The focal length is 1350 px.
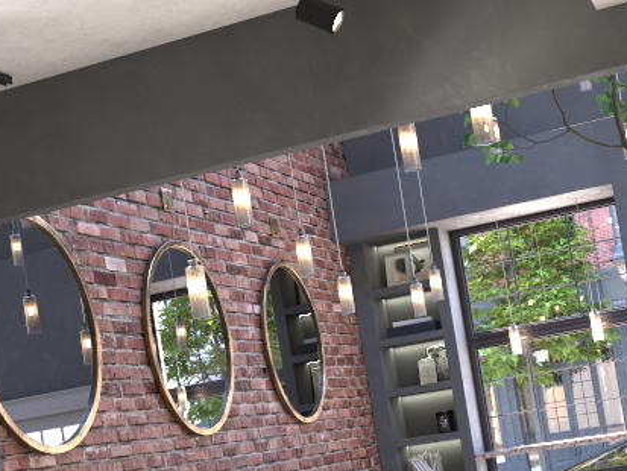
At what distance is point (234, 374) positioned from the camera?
8.64 metres

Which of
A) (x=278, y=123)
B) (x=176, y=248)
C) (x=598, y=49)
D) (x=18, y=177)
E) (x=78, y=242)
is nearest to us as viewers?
(x=598, y=49)

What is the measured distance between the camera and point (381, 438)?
36.9 ft

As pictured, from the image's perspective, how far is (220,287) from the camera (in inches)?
344

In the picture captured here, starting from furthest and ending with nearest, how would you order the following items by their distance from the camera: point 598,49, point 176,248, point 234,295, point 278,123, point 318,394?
point 318,394 → point 234,295 → point 176,248 → point 278,123 → point 598,49

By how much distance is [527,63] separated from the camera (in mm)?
4688

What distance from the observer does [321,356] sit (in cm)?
1025

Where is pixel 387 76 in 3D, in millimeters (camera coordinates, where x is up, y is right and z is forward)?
(552, 257, 4849)

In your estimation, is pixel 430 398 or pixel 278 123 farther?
pixel 430 398

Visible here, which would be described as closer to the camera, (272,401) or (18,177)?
(18,177)

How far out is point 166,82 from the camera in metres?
5.14

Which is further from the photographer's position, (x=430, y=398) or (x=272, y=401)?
(x=430, y=398)

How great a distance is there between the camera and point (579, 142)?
34.7 ft

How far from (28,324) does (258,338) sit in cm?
304

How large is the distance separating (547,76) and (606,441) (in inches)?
273

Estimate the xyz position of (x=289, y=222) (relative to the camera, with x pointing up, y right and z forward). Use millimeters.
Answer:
(93, -187, 10232)

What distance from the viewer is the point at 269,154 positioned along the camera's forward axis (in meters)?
5.00

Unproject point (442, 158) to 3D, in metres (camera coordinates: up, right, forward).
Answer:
(0.60, 1.02, 10.91)

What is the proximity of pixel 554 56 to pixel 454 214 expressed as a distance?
6.21m

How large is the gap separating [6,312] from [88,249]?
1.02m

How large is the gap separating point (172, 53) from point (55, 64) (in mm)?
453

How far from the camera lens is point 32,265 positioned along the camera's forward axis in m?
6.48

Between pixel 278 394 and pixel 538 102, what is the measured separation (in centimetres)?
374
